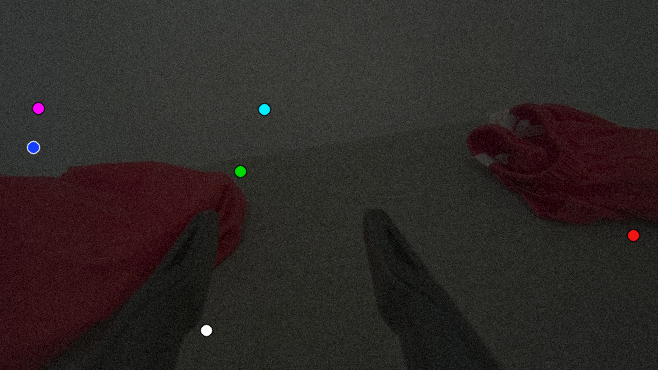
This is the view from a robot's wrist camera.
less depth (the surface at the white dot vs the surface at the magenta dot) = The surface at the white dot
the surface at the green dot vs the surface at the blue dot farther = The surface at the blue dot
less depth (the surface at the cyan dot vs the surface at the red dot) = The surface at the red dot
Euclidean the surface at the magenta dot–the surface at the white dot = 54.8 centimeters
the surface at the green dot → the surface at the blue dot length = 42.3 centimeters
